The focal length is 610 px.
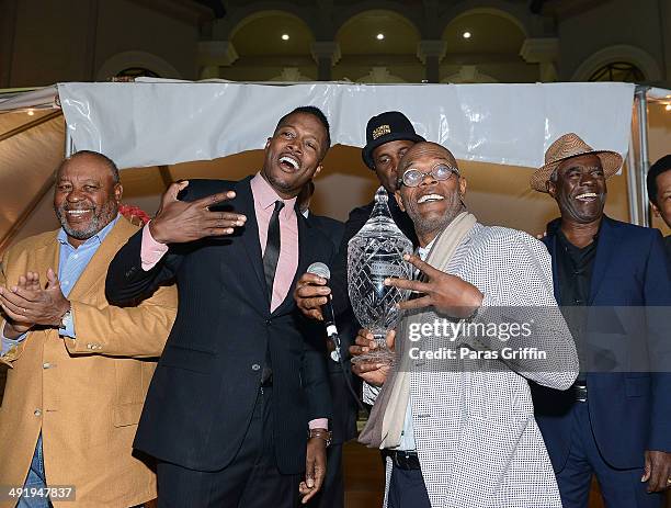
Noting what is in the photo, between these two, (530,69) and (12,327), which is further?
(530,69)

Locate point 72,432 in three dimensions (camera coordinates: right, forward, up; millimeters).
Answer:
(-938, 2186, -638)

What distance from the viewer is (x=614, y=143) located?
3.43 m

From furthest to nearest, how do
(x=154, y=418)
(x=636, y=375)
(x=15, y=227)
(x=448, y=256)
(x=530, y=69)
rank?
(x=530, y=69) > (x=15, y=227) > (x=636, y=375) > (x=154, y=418) > (x=448, y=256)

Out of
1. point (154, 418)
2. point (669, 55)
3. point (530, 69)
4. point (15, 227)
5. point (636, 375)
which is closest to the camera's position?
point (154, 418)

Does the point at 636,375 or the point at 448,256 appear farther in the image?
the point at 636,375

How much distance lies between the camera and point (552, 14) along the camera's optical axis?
13.0 meters

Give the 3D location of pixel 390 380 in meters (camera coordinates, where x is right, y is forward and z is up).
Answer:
(0.16, 1.72, -0.35)

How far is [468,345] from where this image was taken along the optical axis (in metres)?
1.63

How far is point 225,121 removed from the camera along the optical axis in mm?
3566

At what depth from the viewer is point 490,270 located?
5.33 feet

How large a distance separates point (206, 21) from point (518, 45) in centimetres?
769

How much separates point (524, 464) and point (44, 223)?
373 centimetres

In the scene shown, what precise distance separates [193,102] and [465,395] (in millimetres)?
2550

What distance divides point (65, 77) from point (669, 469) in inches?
419

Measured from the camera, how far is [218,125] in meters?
3.56

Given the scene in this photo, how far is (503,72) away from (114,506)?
1534 cm

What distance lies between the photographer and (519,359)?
156 cm

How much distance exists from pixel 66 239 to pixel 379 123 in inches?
65.2

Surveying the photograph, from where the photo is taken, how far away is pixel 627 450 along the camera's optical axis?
2391mm

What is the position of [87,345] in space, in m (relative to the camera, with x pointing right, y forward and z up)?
(-0.87, 2.15, -0.32)

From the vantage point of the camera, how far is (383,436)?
5.45 feet
